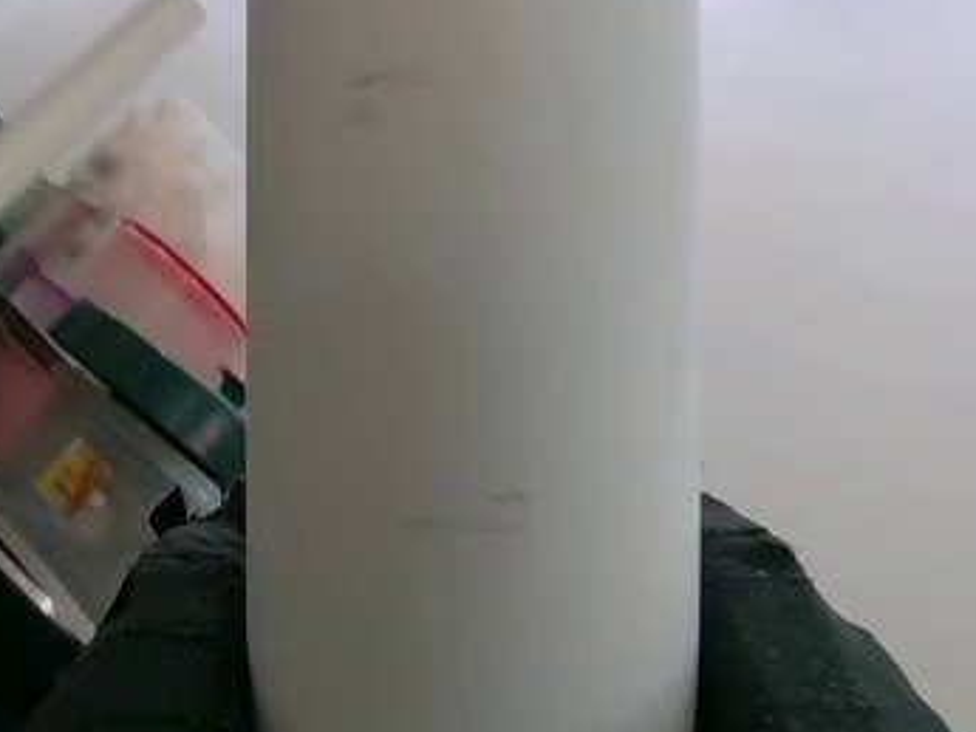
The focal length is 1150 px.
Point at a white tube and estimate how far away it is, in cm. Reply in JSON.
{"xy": [476, 479], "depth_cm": 6.1}
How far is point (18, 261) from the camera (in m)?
1.157
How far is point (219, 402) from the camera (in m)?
0.897
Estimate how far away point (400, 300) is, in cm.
6.2
